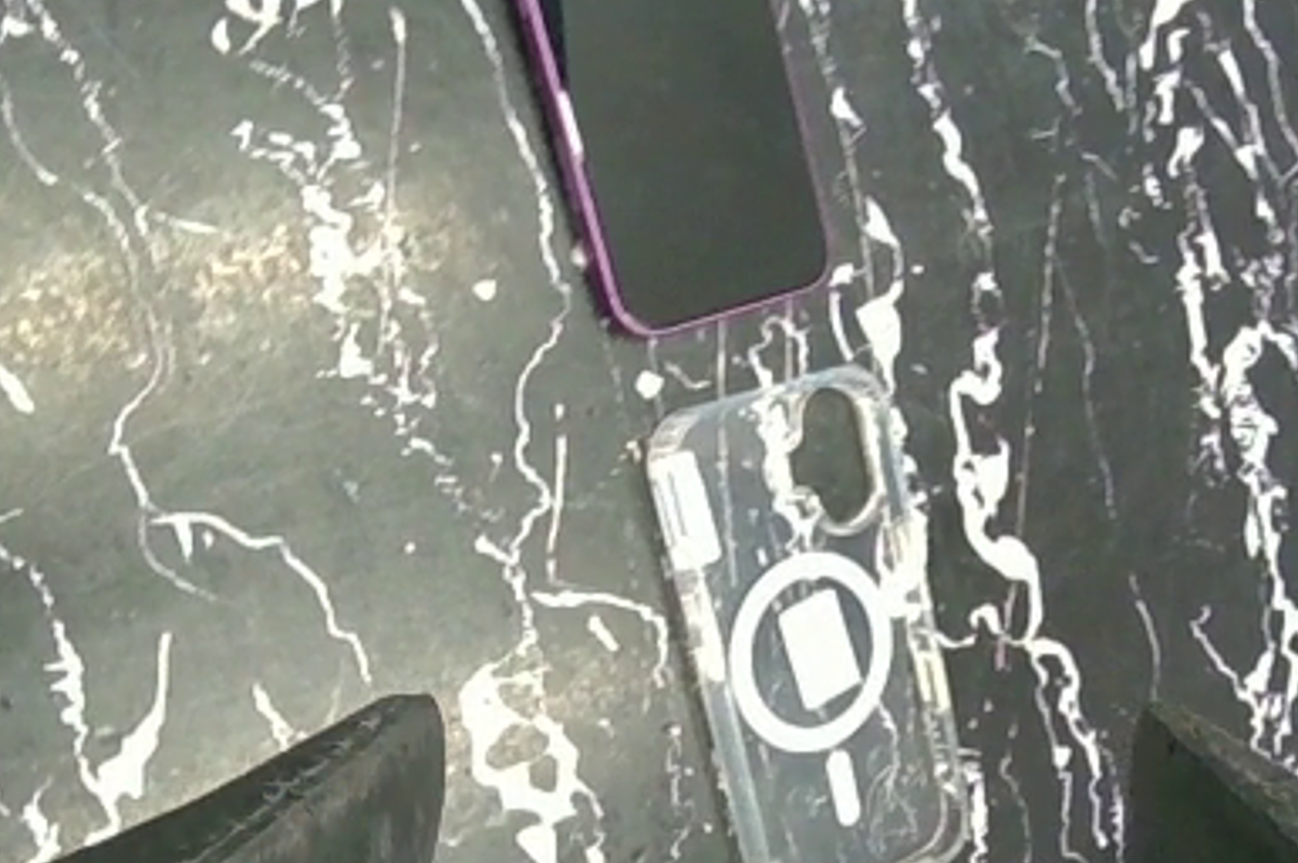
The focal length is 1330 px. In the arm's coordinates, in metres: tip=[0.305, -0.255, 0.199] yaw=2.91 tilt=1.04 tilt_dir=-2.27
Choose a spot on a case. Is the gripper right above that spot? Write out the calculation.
Case: pixel (807, 605)
Going straight down, the gripper lands at: (294, 656)
Error right in the picture: about 0.139 m
Error up in the picture: about 0.011 m
Picture right, in the arm's axes = (cos(yaw), sin(yaw)) = (cos(2.91), sin(2.91)) = (-0.973, 0.230)
Picture up, in the arm's axes = (-sin(yaw), cos(yaw)) = (-0.230, -0.973)
Move = error right * picture right + error up * picture up = 0.139 * (-0.973, 0.230) + 0.011 * (-0.230, -0.973) = (-0.138, 0.021) m
New position = tip + move = (0.305, -0.255) + (-0.138, 0.021) = (0.167, -0.234) m
Distance to move = sqrt((-0.138)^2 + 0.021^2) = 0.140 m
Lined up (within 0.02 m)? 0.140 >= 0.02, so no
